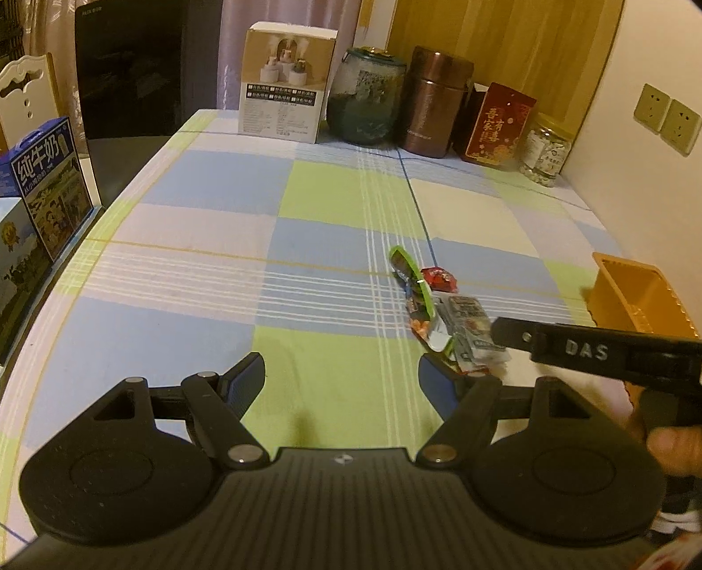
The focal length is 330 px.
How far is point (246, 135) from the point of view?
0.485 meters

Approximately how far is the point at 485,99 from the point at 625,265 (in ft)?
1.177

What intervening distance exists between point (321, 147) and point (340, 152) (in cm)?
3.2

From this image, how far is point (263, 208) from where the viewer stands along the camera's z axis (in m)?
0.361

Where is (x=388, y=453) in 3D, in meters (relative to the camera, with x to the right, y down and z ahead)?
(0.008, 0.034, 0.061)

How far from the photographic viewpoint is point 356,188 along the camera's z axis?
1.416 ft

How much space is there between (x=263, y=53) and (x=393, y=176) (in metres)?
0.274

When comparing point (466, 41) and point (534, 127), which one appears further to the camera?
point (534, 127)

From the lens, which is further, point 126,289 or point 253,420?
point 126,289

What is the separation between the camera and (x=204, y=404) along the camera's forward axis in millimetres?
78

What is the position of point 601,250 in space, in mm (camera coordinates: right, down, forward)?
(453, -58, 471)

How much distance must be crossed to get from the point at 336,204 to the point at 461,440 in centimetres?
35.6

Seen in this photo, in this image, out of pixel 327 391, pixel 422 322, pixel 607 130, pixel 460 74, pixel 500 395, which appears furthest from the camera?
pixel 607 130

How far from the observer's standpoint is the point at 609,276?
0.294m

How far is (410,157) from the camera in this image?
53.8 centimetres

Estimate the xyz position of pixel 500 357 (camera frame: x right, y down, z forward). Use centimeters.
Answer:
(12.0, 5.8, 24.2)

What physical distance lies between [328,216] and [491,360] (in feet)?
0.769

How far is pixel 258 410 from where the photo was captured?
0.208 m

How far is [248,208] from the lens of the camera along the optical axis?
0.356m

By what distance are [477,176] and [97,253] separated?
1.912ft

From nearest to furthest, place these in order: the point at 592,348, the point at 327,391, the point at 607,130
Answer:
the point at 592,348, the point at 327,391, the point at 607,130

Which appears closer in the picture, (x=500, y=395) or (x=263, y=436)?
(x=500, y=395)

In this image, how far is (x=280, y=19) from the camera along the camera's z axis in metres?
1.018
